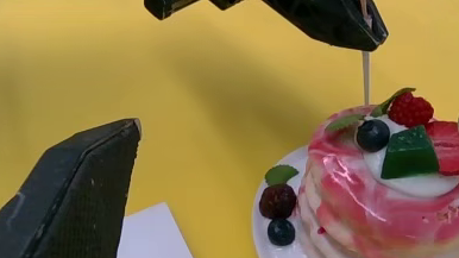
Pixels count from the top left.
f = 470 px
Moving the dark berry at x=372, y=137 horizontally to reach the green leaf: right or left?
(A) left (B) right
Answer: (A)
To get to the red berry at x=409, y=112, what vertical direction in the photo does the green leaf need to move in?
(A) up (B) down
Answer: (A)
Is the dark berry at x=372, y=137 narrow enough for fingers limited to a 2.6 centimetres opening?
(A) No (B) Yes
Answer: (B)
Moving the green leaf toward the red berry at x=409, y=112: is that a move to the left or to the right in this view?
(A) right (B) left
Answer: (A)
